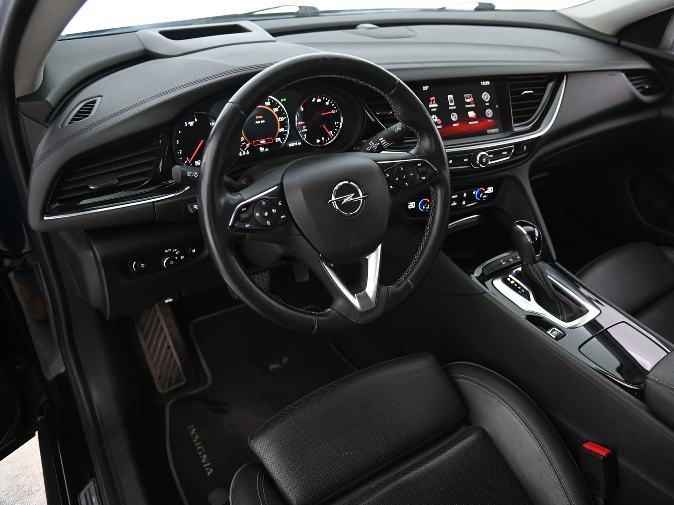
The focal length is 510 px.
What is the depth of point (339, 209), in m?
0.648
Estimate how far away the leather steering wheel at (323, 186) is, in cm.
69.8
